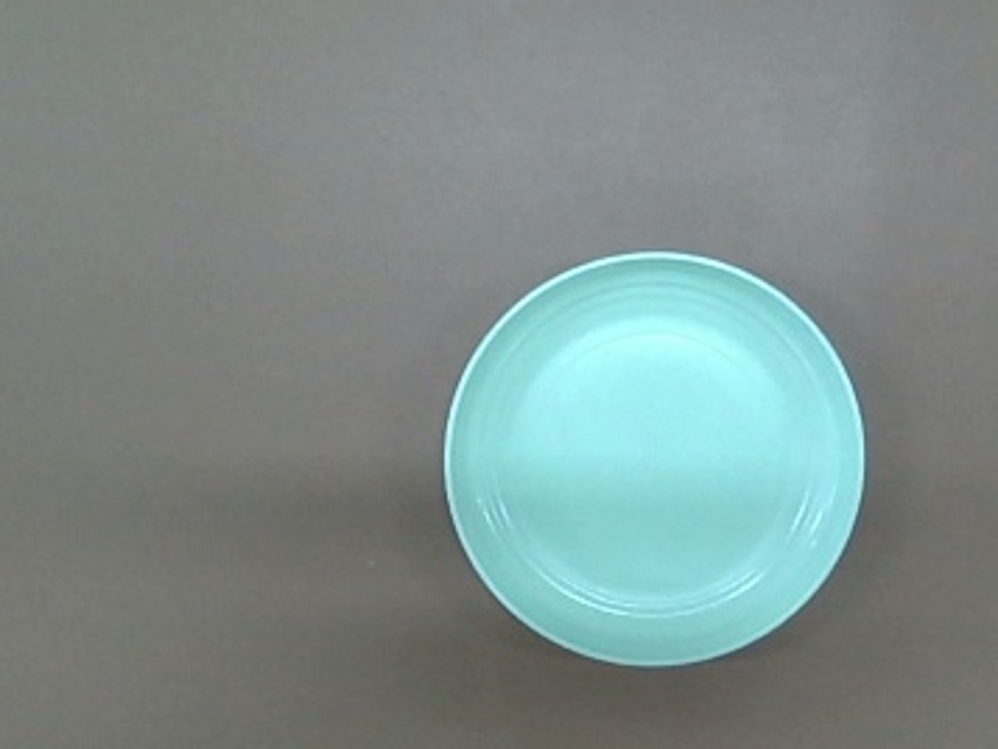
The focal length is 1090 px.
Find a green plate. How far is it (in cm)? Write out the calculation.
Position in the image: (655, 426)
Edges: (445, 458), (862, 458)
Size in pixels = 862 - 445 = 417 px
True size ≈ 19.7 cm
Distance = focal length * true size / size in pixels = 1090 * 19.7 / 417 = 51.5 cm
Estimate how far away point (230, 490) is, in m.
0.538
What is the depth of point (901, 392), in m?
0.533
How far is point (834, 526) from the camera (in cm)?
51.9
